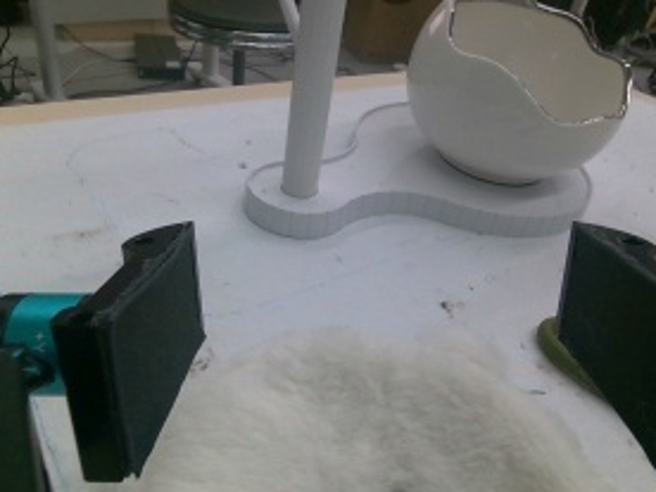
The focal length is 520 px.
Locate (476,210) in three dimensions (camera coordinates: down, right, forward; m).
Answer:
(-0.021, 0.087, 0.303)

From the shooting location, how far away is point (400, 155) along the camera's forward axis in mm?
348

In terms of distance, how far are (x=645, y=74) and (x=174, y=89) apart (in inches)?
124.85

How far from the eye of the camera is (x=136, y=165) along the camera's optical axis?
0.310 meters

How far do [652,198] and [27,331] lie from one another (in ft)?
1.407

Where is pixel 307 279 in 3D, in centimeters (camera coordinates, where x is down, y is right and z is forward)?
(1.6, -1.0, 25.1)

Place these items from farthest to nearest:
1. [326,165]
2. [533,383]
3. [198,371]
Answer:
[326,165]
[533,383]
[198,371]

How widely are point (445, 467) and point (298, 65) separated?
18.7 centimetres

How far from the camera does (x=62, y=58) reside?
2139 millimetres

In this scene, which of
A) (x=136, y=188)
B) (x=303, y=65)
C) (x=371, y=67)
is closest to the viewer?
(x=303, y=65)

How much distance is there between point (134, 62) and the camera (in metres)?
2.205

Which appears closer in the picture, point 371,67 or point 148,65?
point 148,65

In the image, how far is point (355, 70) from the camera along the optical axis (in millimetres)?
2669

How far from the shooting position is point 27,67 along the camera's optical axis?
6.271 ft

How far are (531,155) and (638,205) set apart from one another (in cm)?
13.8

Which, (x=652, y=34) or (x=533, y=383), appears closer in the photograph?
(x=533, y=383)

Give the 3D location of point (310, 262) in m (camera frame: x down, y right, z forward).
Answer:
(0.008, -0.009, 0.261)

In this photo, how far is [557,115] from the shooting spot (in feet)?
1.171

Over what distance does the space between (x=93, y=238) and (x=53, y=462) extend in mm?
118

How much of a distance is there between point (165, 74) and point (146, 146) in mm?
2015

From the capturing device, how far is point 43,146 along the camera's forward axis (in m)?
0.312

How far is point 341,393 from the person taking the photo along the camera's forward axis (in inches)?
6.81

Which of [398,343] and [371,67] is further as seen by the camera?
[371,67]
